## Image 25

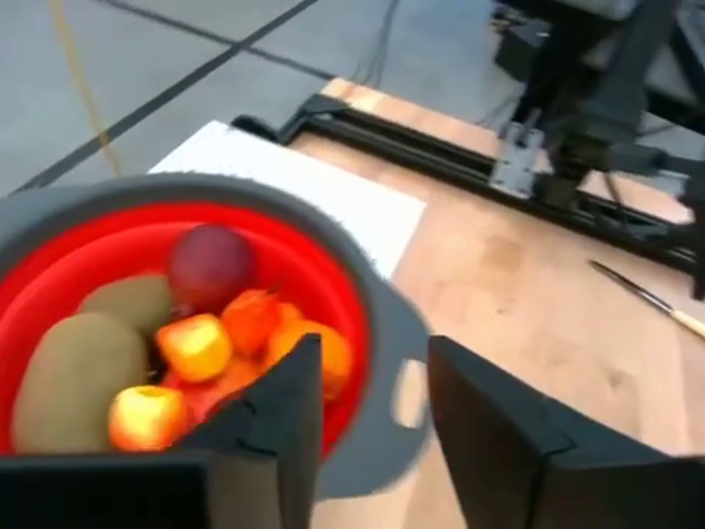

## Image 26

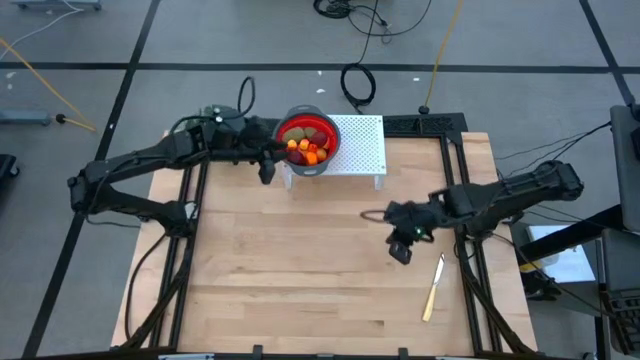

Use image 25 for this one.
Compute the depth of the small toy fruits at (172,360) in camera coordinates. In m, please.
0.203 metres.
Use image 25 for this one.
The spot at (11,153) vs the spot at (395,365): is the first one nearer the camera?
No.
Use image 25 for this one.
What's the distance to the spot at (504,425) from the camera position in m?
0.069 metres.
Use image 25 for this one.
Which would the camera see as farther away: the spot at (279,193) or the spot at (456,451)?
The spot at (279,193).
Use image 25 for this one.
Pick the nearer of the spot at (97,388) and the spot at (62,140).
The spot at (97,388).
